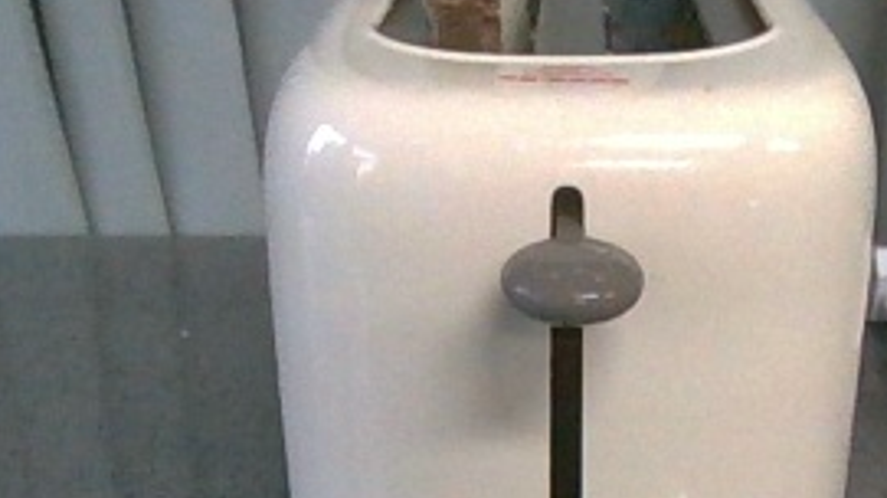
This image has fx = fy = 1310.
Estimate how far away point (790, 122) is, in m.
0.24
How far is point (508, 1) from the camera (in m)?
0.31
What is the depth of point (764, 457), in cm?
26.5
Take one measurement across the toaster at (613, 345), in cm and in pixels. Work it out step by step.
Real size ≈ 11.8 cm
Edges: (279, 345), (859, 345)
Size in pixels = 859 - 279 = 580 px
